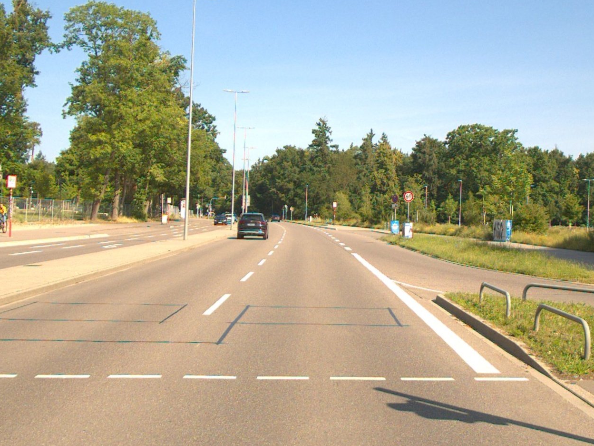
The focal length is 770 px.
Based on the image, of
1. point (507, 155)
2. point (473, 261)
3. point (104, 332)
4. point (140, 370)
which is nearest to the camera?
point (140, 370)

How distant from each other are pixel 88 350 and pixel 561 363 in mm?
5214

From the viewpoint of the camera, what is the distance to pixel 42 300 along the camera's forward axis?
13.6 m

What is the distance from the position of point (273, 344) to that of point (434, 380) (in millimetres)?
2535

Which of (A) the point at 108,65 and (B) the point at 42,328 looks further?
(A) the point at 108,65

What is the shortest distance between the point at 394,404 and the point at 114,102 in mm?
74595

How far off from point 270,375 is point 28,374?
2.32 meters

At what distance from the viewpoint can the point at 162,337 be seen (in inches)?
386

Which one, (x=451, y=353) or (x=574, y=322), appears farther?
(x=574, y=322)

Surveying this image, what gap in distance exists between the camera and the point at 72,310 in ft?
40.3

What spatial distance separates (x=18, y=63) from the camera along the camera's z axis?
7860cm

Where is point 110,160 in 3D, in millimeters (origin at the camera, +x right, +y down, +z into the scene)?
(-18675, -5999, 77787)

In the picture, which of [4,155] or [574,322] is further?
[4,155]

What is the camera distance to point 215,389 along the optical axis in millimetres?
6919

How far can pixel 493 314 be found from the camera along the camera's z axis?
11216mm

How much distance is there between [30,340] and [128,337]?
3.73ft

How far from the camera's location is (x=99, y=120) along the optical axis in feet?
254

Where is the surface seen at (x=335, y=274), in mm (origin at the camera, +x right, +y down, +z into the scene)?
(1011, 1290, 20110)

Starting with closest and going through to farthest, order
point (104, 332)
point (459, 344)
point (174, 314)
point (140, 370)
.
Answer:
point (140, 370)
point (459, 344)
point (104, 332)
point (174, 314)

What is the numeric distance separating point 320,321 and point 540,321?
3.16 m

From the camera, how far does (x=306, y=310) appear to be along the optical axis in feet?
41.2

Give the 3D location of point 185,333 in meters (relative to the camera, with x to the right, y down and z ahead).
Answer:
(-1.45, 1.38, 10.11)

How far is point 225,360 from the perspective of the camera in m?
8.40
